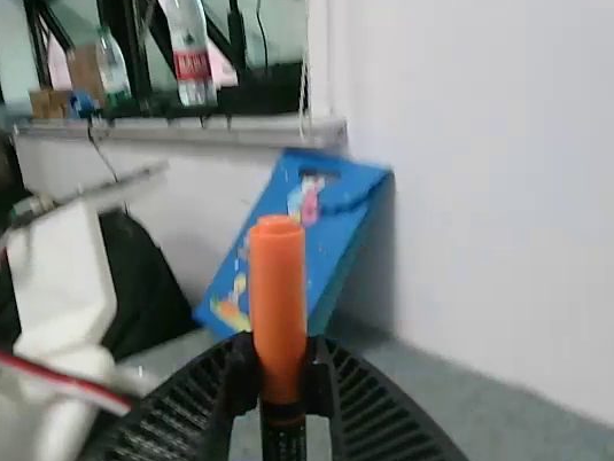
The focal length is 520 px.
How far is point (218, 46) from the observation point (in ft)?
5.24

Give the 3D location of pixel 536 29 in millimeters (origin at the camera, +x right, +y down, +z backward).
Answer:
(190, -166, -432)

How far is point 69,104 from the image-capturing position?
5.074 ft

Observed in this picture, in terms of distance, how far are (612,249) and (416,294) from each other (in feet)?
0.72

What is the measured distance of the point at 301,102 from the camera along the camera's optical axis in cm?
70.5

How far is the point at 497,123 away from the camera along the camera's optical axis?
474 millimetres

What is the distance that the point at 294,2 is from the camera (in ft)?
3.60

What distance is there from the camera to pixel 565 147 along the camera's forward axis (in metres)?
0.43

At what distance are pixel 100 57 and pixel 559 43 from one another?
1314mm

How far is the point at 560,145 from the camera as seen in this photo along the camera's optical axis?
0.43 meters

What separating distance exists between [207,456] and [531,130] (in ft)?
1.44

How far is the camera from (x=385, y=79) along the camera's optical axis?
22.46 inches

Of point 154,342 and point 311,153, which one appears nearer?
point 311,153

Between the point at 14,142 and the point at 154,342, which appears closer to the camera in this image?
the point at 154,342

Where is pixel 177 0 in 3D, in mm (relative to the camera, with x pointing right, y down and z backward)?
(-238, -423, -975)

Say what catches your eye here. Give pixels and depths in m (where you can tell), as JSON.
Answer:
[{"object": "orange cap", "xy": [278, 282], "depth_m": 0.117}, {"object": "blue box", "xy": [311, 241]}]

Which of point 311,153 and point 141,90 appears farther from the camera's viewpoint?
point 141,90

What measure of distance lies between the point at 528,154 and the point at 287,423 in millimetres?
405
